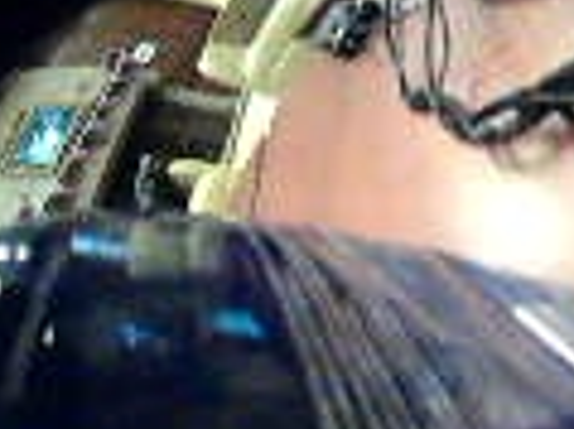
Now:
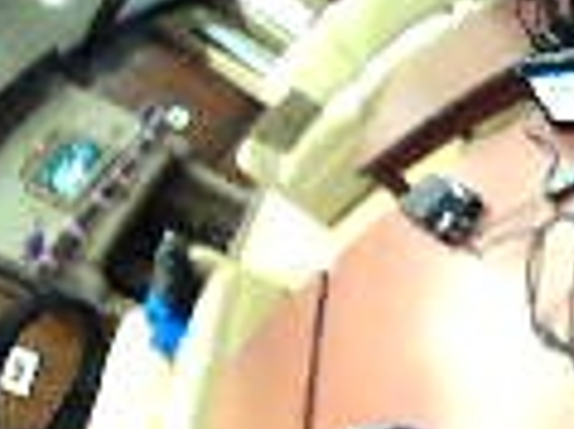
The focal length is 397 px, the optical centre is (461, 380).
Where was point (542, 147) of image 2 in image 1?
out of view
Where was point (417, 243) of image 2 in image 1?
[328, 69]
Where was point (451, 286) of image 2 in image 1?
[349, 93]
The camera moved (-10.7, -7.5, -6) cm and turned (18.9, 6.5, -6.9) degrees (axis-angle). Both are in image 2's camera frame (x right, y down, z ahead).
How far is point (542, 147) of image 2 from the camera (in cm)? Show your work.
Match in image 1: out of view, so can't triangulate
Estimated depth ≈ 43.3 cm
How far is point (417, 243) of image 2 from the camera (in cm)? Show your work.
Match in image 1: (328, 69)
Lens distortion: too large to triangulate
Estimated depth ≈ 49.9 cm
